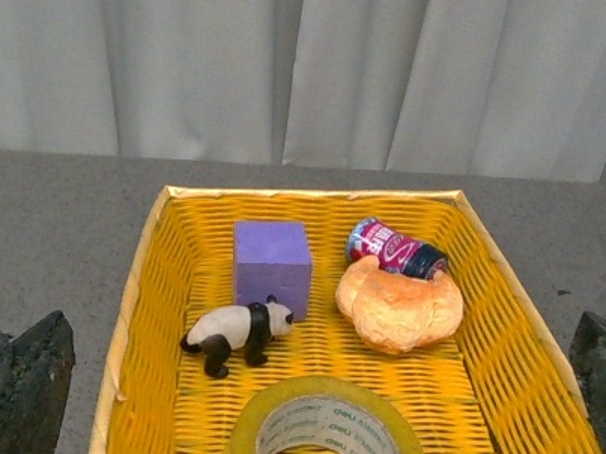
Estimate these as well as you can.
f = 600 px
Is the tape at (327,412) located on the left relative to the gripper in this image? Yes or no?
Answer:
No
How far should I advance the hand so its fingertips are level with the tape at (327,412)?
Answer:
About 18.5 cm
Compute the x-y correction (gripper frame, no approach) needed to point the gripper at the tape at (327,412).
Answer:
Right: 3.1 cm, down: 22.1 cm
